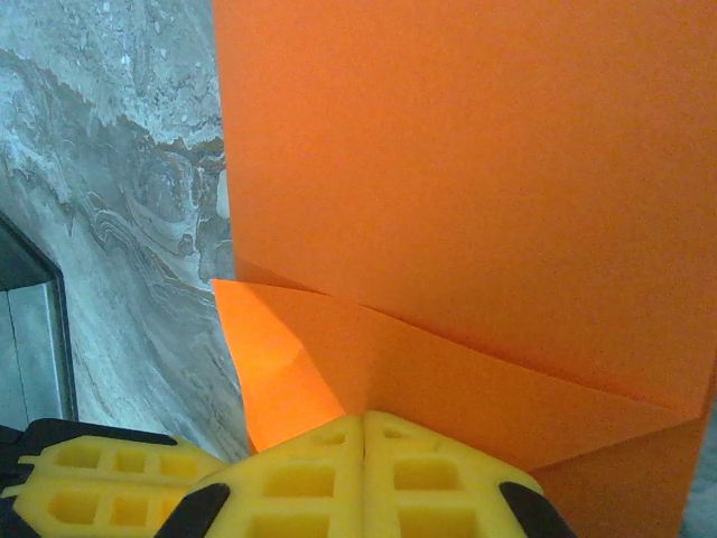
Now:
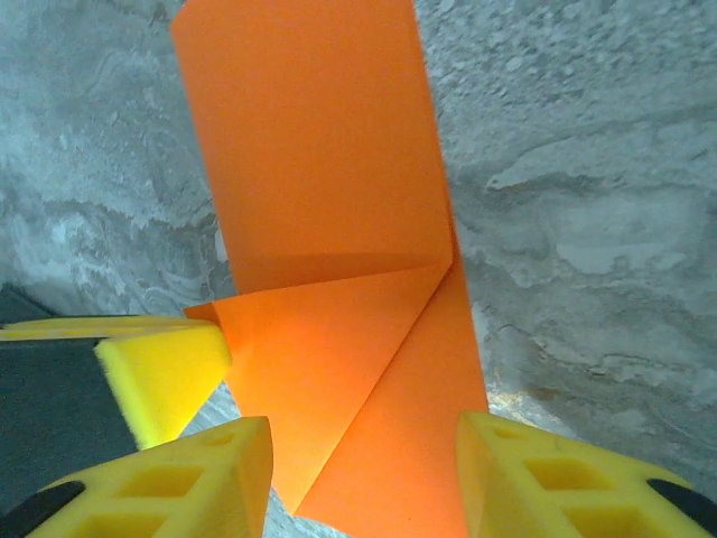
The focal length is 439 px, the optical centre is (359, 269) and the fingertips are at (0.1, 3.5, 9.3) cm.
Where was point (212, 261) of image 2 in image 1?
[206, 210]
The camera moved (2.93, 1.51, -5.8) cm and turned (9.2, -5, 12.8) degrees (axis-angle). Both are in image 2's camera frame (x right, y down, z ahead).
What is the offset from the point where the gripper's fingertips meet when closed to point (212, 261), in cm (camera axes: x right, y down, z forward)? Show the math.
Match in image 1: (206, 210)
Lens distortion: small
Corrected for the turn = (206, 210) rotated by (-9.2, 5, -12.8) degrees = (247, 311)
Shift in y = 311 − 261 = 50 px
Pixels from centre = 311 − 269 = 42 px
Depth = (focal length × move down − pixels from centre × move ahead) / shift = (439 × 1.51 − 42 × (-5.8)) / 50 = (662.89 − (-243.6)) / 50 = 906.49 / 50 = 18.1 cm
Right of the camera = (x − centre x) × depth / focal length = (212 − 359) × 18.1 / 439 = -6.1 cm
Down from the camera = (y − centre y) × depth / focal length = (261 − 269) × 18.1 / 439 = -0.3 cm
Offset = (right, down, depth) − fingertips = (-6.1, -0.3, 18.1) − (0.1, 3.5, 9.3) = (-6.2, -3.8, 8.8) cm
Would closing now pinch that exact spot? no
